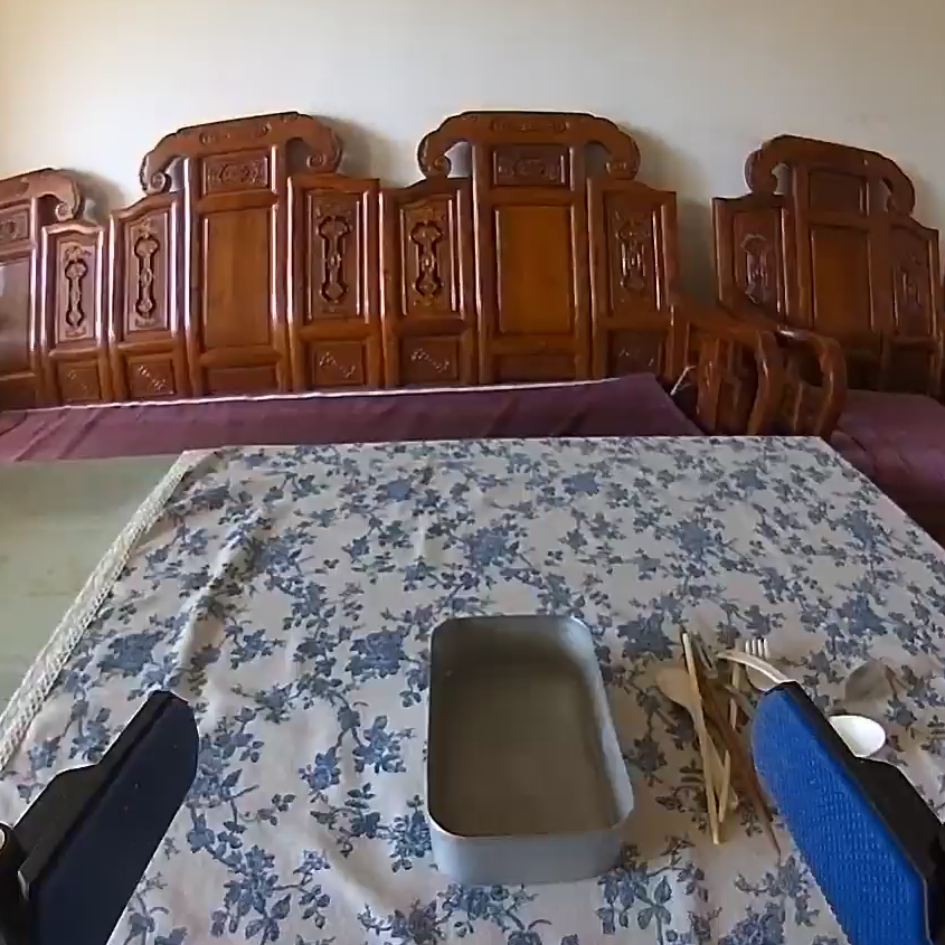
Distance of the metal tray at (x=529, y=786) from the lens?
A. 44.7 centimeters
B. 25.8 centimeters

A. 44.7 centimeters

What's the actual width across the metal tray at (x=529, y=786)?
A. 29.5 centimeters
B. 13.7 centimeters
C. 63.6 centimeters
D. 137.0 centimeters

B. 13.7 centimeters

